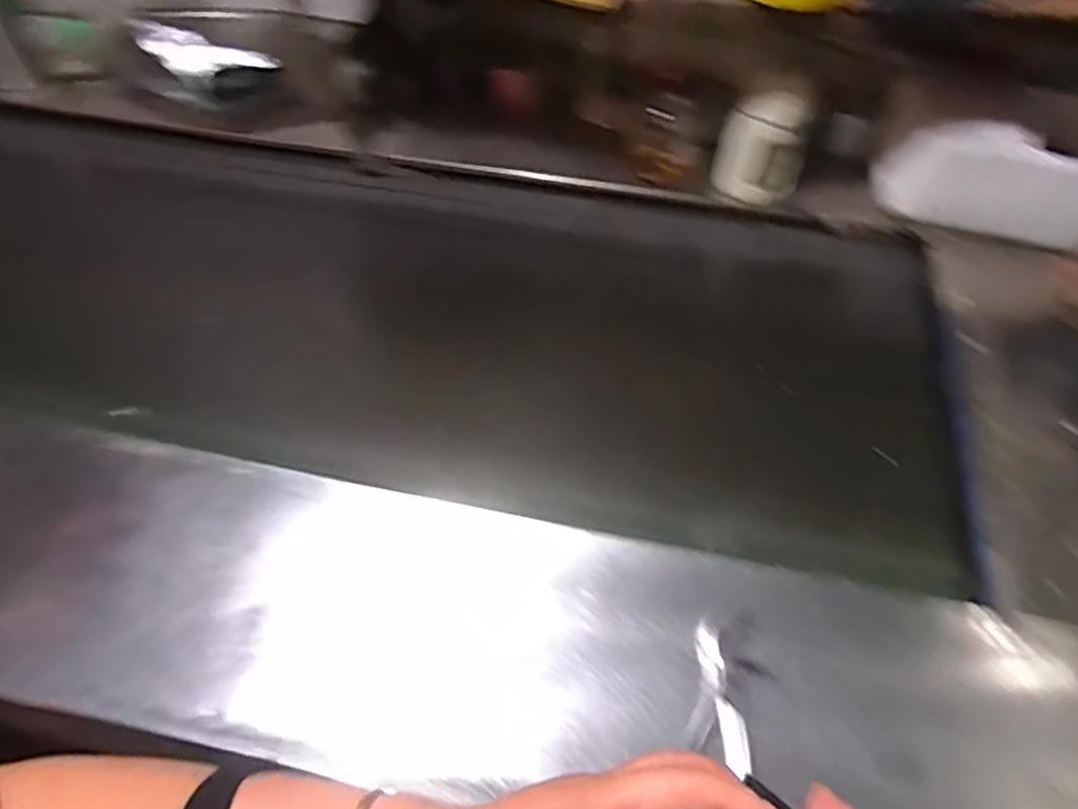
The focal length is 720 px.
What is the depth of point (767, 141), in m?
0.818
